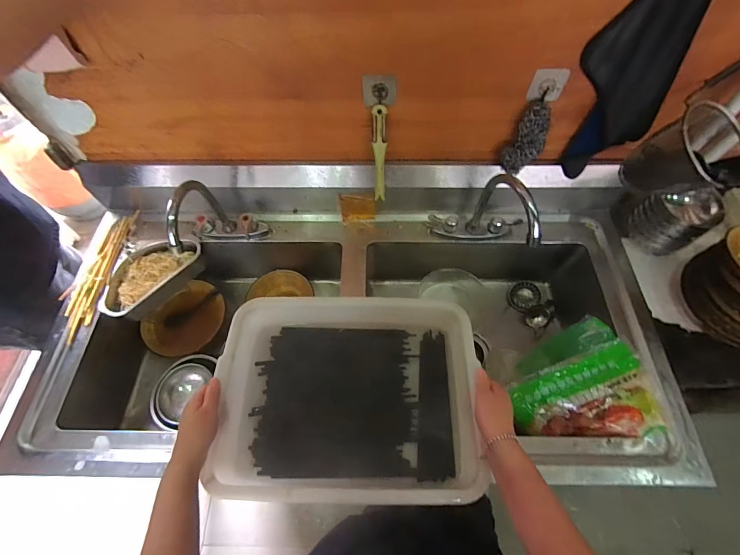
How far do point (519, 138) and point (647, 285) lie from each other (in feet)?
1.35

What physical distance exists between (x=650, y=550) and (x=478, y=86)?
144.8 cm

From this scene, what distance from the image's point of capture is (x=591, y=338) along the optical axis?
2.168 feet

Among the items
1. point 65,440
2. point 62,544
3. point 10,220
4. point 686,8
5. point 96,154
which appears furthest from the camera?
point 62,544

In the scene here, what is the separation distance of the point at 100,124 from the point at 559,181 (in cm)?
91.6

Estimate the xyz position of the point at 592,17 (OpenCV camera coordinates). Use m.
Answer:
(0.316, -0.371, 0.505)

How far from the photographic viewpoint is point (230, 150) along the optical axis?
29.23 inches

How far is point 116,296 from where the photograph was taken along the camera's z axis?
2.468 feet

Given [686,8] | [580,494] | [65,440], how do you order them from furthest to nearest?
[580,494] → [65,440] → [686,8]

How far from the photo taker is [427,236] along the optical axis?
2.647 ft

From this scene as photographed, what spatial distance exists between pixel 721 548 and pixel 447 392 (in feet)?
4.02

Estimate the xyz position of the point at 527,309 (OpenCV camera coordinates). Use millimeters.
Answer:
(390, 79, 881)

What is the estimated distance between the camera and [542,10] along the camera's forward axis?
1.657 ft

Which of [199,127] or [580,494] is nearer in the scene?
[199,127]

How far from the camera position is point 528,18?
1.692 ft

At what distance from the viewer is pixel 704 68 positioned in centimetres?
54.5

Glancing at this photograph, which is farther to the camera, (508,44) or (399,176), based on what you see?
(399,176)

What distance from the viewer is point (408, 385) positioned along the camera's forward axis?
2.091 ft

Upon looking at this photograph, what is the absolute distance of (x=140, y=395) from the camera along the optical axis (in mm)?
814

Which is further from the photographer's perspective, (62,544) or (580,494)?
(62,544)

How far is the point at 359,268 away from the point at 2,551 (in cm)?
164.7

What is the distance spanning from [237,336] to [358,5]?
0.53 metres

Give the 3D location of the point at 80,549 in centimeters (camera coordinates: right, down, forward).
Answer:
(-113.1, 106.2, 138.5)
